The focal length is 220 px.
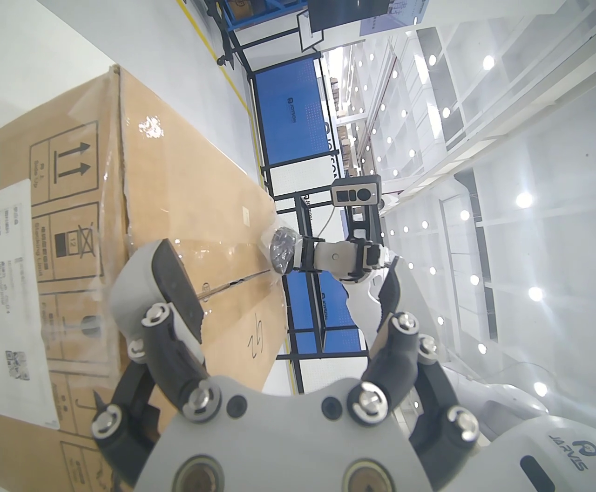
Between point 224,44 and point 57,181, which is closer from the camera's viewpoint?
point 57,181

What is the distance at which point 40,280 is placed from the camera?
0.10 m

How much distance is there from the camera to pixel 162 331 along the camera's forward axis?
7.3 cm

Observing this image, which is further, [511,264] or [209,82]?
[511,264]

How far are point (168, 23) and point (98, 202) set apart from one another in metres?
2.23

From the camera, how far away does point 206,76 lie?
1.95 meters

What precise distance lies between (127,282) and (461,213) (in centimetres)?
574.3

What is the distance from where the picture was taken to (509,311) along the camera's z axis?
367.1cm

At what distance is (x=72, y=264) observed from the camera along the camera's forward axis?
0.10 m

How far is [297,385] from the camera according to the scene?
10.511 ft

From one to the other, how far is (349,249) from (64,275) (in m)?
0.26

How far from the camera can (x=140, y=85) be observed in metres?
0.11

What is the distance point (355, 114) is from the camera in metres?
4.97

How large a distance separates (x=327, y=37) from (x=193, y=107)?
2205mm

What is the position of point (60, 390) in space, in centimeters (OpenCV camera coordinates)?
(-11.4, 7.1, 10.2)

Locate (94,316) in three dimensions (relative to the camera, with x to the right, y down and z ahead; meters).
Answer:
(-0.086, 0.030, 0.097)

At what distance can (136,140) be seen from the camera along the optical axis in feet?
0.34

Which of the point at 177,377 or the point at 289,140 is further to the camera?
the point at 289,140

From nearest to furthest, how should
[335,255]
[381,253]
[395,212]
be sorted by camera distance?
1. [381,253]
2. [335,255]
3. [395,212]

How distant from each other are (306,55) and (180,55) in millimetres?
2270

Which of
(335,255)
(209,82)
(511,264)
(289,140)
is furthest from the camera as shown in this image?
(511,264)

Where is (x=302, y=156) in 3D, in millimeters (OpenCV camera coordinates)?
(258, -1340, 3176)

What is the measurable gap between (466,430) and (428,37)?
216.52 inches
